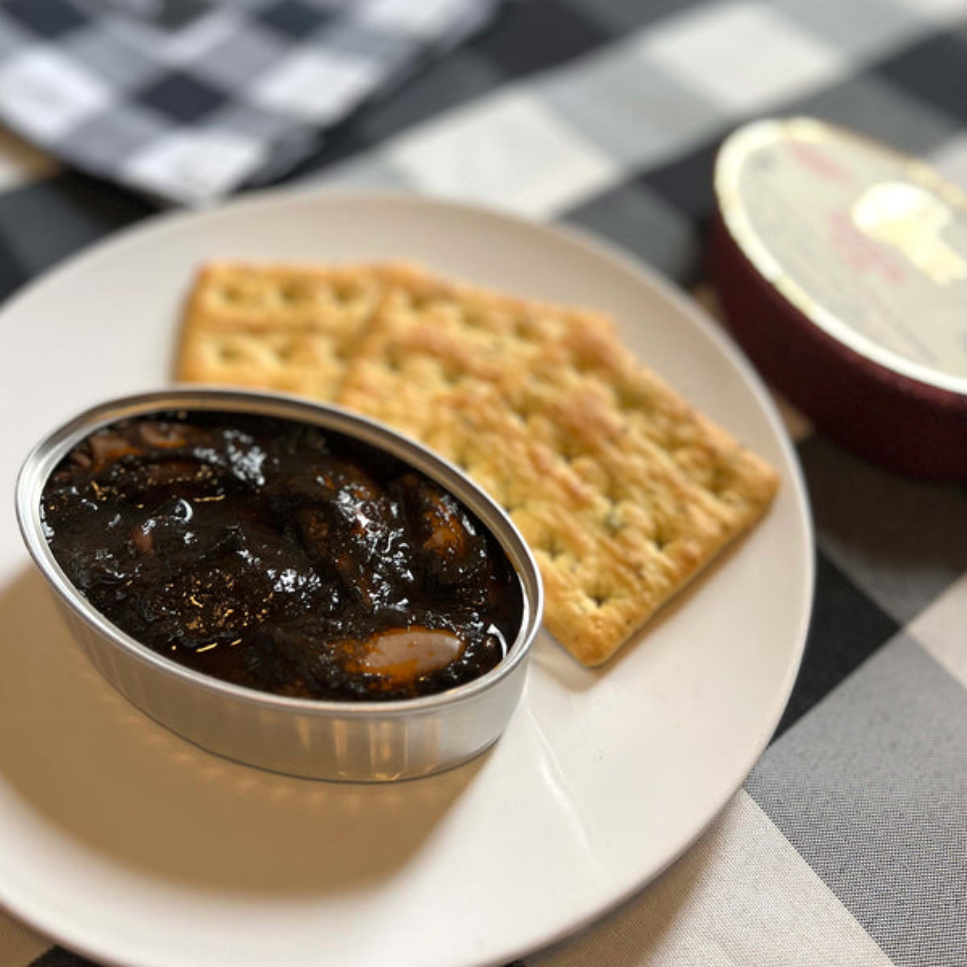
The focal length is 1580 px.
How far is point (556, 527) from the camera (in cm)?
33.2
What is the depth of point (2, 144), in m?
0.434
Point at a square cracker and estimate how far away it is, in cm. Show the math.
Location: (564, 447)
Endpoints: (384, 302), (706, 563)
Size in the image = √((706 - 384)² + (563 - 302)²) = 414 px
Real size ≈ 9.1 cm
Depth = focal length · real size / size in the image = 1580 · 9.1 / 414 = 34.7 cm
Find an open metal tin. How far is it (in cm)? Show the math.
Location: (268, 713)
Endpoints: (16, 485), (495, 737)
Size in the image = √((495 - 16)² + (737 - 485)²) = 541 px
Real size ≈ 9.8 cm
Depth = focal length · real size / size in the image = 1580 · 9.8 / 541 = 28.6 cm
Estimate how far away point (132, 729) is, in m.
0.298
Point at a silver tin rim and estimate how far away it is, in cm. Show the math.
Location: (326, 421)
Endpoints: (21, 469), (539, 605)
Size in the image = √((539 - 21)² + (605 - 469)²) = 536 px
Real size ≈ 10.4 cm
Depth = focal length · real size / size in the image = 1580 · 10.4 / 536 = 30.7 cm
